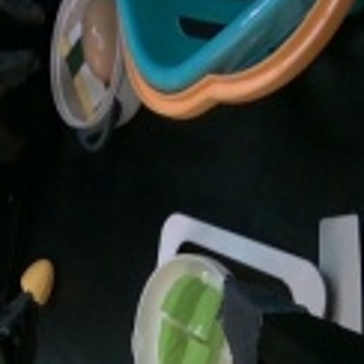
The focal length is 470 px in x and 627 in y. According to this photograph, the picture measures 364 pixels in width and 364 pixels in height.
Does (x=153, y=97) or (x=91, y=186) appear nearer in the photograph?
(x=153, y=97)

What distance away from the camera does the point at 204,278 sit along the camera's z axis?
36.4 centimetres

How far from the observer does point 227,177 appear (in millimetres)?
420

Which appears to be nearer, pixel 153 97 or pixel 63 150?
pixel 153 97

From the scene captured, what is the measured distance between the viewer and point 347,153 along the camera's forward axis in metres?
0.353

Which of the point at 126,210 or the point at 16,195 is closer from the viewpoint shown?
the point at 126,210

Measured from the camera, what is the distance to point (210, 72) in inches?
10.80

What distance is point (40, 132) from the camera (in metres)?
0.597

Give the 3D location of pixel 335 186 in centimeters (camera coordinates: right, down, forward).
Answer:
(10.8, 0.3, 35.7)

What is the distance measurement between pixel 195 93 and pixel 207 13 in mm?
100

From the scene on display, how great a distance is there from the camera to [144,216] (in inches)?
19.19

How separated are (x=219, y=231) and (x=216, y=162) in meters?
0.067

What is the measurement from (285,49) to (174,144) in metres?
0.226

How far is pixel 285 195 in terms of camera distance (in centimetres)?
38.2

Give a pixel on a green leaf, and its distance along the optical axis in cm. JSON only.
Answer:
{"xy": [186, 350], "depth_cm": 36.0}

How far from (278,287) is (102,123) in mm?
213

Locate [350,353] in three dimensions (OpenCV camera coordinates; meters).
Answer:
(0.034, 0.026, 0.098)

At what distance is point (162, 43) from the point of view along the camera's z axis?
31.5cm
